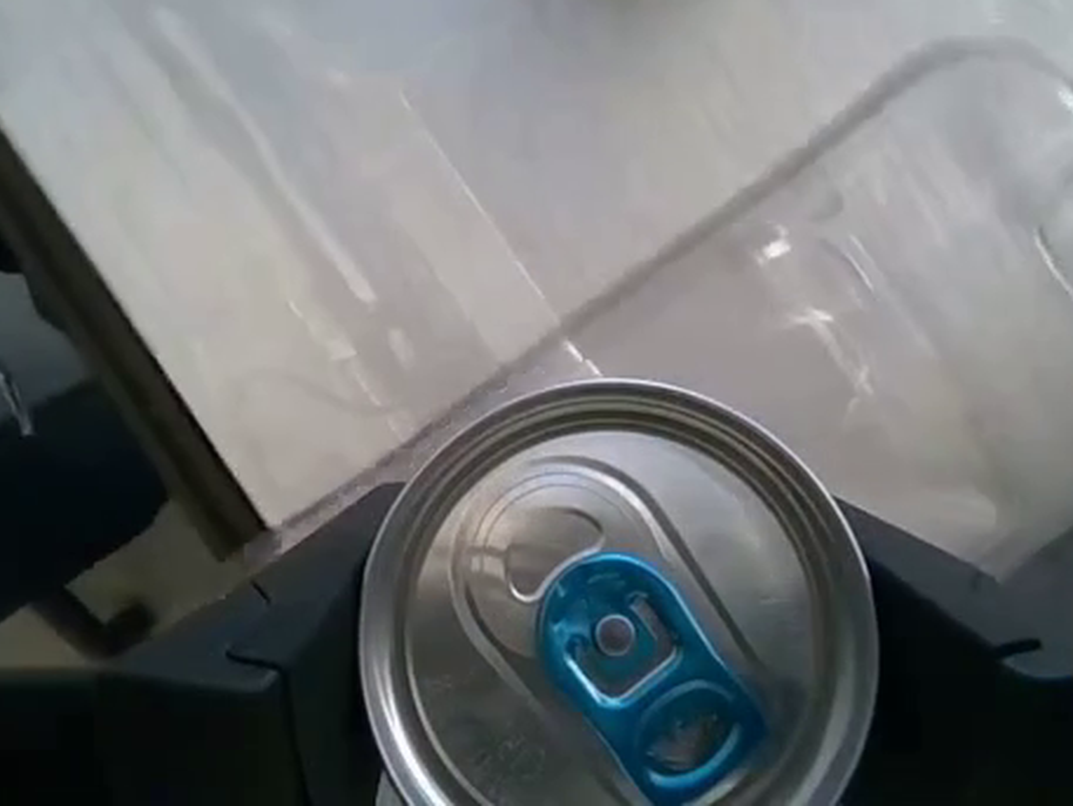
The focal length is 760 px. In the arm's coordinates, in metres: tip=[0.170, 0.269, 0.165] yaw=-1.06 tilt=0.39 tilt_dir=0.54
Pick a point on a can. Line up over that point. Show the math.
Can: at (618, 626)
Going straight down, the gripper lands at: (591, 514)
Gap right in the picture: about 0.001 m
Gap up in the picture: about -0.010 m
Picture right, in the arm's axes = (cos(yaw), sin(yaw)) = (cos(-1.06), sin(-1.06)) = (0.489, -0.872)
Picture up, in the arm's axes = (-sin(yaw), cos(yaw)) = (0.872, 0.489)
Move = gap right * picture right + gap up * picture up = 0.001 * (0.489, -0.872) + (-0.010) * (0.872, 0.489) = (-0.008, -0.006) m
Target = tip + move = (0.170, 0.269) + (-0.008, -0.006) = (0.162, 0.263) m
Length of the move = sqrt((-0.008)^2 + (-0.006)^2) = 0.010 m
Lined up to begin with (within 0.02 m)? 0.010 < 0.02, so yes
